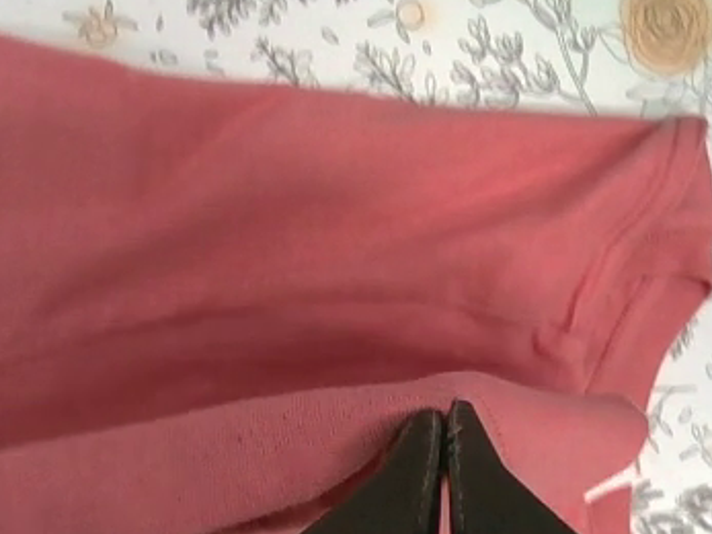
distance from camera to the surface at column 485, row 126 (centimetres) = 26.8
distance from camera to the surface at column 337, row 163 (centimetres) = 26.0
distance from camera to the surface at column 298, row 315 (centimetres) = 25.9
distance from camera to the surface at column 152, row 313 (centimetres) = 25.2
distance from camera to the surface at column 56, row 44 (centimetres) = 24.7
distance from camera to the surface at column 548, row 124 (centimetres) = 27.2
